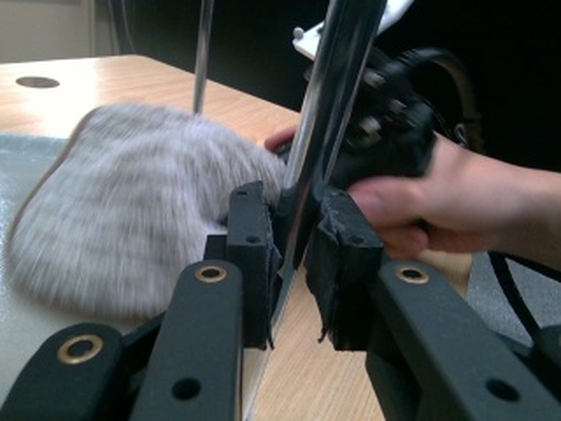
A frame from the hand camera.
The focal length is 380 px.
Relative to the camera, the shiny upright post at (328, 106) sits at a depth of 7.8 cm.
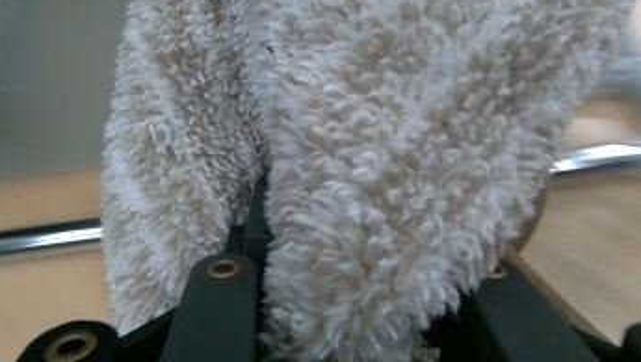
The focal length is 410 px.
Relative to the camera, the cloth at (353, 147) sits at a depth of 7.4 cm.
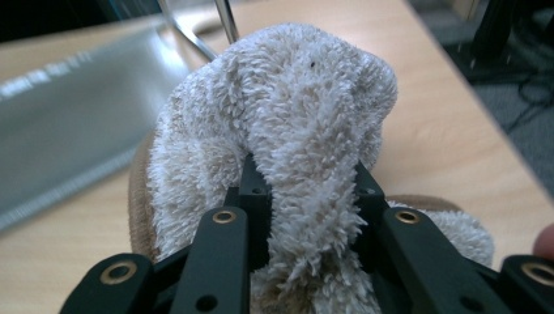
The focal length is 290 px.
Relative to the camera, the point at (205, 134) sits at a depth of 10.7 cm.
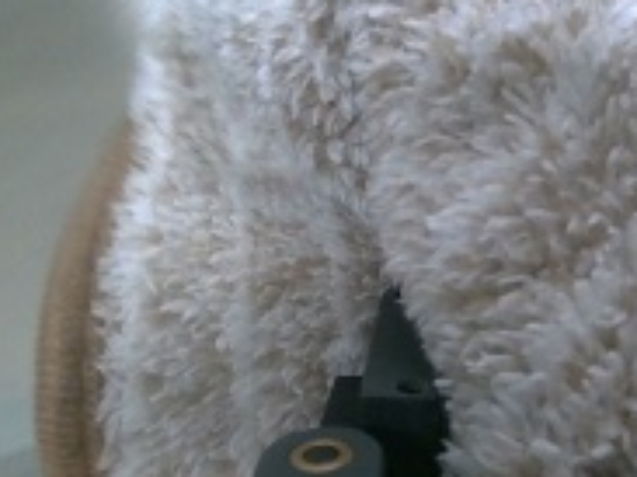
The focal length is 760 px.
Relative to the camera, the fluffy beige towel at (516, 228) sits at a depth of 7.9 cm.
